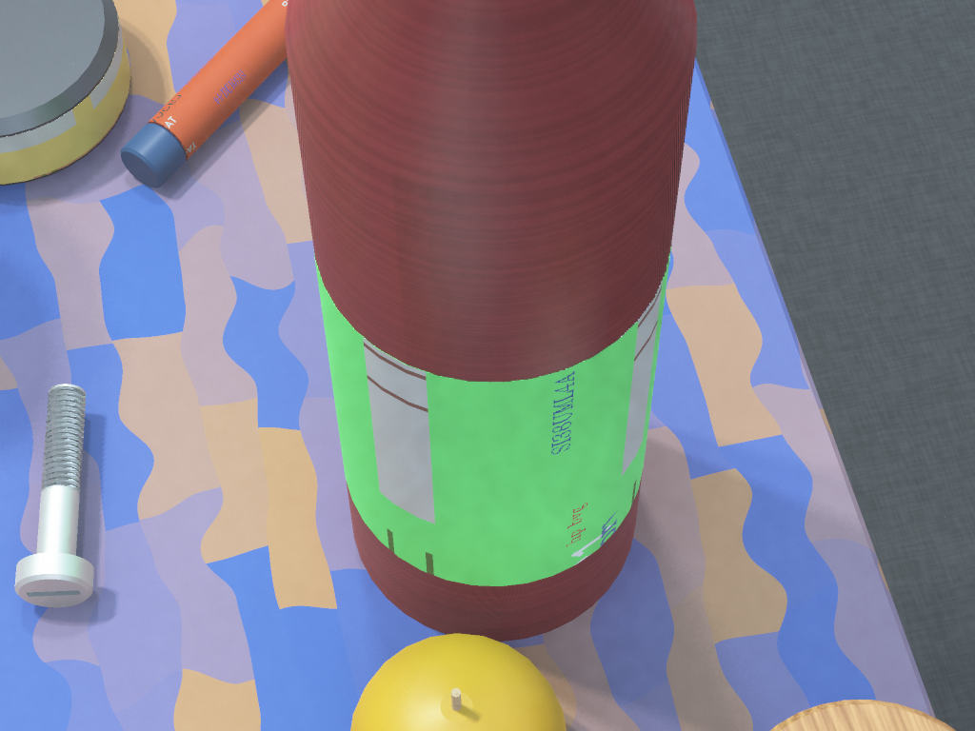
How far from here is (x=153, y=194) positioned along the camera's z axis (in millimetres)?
703

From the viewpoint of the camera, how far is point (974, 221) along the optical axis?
5.493 ft

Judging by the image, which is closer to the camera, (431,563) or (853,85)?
(431,563)

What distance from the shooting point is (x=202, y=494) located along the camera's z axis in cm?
64.5

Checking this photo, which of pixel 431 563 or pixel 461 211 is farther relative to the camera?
pixel 431 563

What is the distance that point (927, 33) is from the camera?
69.80 inches

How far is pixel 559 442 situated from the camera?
518mm

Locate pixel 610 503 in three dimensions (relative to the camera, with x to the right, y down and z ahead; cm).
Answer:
(3.4, 3.8, 57.2)

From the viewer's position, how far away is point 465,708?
0.550m

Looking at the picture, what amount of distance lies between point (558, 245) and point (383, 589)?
211 mm

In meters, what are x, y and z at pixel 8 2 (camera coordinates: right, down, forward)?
(-0.162, -0.123, 0.701)

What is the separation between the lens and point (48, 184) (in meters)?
0.706

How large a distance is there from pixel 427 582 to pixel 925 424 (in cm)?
104.6

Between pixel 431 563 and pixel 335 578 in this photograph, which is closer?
pixel 431 563

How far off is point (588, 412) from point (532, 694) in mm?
91

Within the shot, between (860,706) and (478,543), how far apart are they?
0.389ft

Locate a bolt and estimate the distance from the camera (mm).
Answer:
(59,510), 624 mm

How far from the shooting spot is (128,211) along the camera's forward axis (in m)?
0.700
